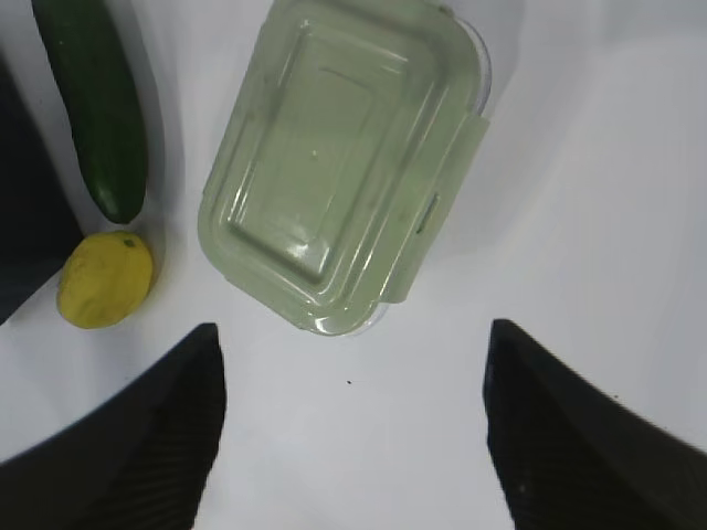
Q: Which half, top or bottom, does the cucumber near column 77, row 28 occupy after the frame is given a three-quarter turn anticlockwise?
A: Top.
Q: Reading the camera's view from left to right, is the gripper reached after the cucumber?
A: Yes.
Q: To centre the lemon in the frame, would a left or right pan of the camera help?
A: Left.
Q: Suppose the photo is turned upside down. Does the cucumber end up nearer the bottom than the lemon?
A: Yes.
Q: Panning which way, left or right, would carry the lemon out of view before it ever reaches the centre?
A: Right.
